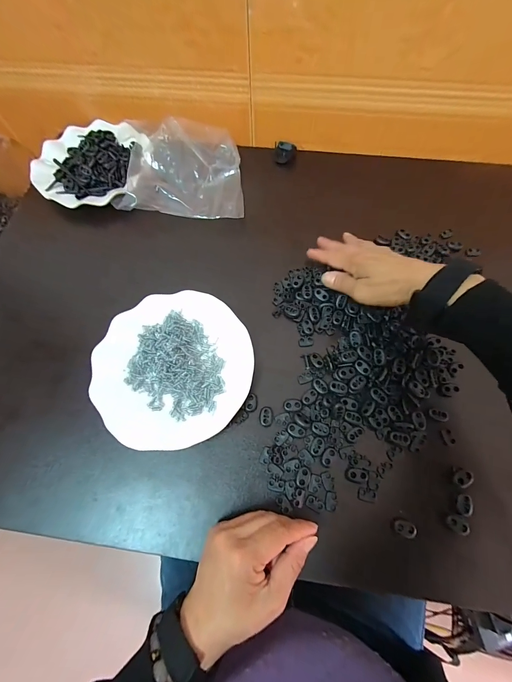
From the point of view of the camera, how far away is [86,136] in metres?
0.473

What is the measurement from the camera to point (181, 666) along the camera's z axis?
0.731 feet

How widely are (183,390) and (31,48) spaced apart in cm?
53.1

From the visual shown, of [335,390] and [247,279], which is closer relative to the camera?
[335,390]

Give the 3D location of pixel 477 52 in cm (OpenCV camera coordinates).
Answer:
(27.8, -36.3, 35.4)

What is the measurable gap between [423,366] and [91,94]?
2.221 feet

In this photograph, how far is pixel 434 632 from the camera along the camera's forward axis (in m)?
0.566

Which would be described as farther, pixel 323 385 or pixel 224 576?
pixel 323 385

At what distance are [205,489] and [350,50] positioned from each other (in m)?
0.579

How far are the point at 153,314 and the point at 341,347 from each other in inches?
9.51

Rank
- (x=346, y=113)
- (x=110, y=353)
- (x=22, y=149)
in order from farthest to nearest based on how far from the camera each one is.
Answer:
(x=22, y=149)
(x=346, y=113)
(x=110, y=353)

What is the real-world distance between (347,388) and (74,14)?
579 millimetres

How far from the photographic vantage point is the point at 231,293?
21.69 inches

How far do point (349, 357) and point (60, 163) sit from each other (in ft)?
1.739

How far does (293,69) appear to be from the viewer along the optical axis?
1.301ft

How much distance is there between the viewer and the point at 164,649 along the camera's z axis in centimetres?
23.4

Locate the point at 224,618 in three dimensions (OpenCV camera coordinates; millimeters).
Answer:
(-25, 226, 230)

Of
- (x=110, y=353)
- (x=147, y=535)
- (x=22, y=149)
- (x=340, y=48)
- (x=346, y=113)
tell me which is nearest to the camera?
(x=147, y=535)

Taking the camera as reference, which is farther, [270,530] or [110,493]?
[110,493]

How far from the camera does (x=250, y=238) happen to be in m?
0.525

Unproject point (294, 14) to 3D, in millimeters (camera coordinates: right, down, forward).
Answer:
(48, -403, 348)

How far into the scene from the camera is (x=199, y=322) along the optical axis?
0.365 metres

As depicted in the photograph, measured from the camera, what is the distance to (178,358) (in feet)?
1.107
